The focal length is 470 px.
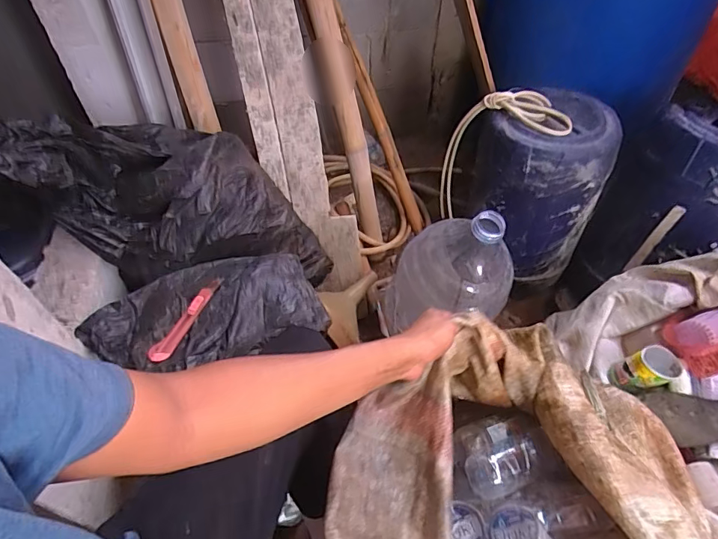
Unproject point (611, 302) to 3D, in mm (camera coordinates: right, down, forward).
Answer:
(528, 70, 974)

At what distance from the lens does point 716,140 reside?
947mm

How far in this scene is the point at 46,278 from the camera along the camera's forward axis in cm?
84.5

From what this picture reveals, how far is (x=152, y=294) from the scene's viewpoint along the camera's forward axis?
2.813 ft

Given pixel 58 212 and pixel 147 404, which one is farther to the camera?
pixel 58 212

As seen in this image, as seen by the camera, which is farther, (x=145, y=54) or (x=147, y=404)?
(x=145, y=54)

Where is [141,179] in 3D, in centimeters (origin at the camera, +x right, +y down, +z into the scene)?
(-41.0, -17.0, 87.9)

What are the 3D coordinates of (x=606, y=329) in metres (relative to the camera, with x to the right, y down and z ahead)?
(0.511, 0.123, 0.961)

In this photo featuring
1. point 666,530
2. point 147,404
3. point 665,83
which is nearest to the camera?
point 147,404

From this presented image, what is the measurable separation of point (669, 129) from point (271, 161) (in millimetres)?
881

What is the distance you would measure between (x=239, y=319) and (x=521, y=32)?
1211mm

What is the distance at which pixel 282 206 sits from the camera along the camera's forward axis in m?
0.979

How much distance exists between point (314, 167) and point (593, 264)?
75.6 cm

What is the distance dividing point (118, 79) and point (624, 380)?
1232 mm

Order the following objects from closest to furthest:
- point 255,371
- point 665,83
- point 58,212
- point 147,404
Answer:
point 147,404
point 255,371
point 58,212
point 665,83

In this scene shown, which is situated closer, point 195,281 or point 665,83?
point 195,281

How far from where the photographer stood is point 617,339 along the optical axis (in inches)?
37.68

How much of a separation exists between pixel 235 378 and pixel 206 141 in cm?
62.5

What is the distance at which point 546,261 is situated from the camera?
121.1 cm

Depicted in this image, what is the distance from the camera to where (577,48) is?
4.305ft

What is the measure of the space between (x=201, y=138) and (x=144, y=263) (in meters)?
0.273

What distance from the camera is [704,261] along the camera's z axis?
920 millimetres

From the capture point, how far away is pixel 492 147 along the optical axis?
3.598 ft
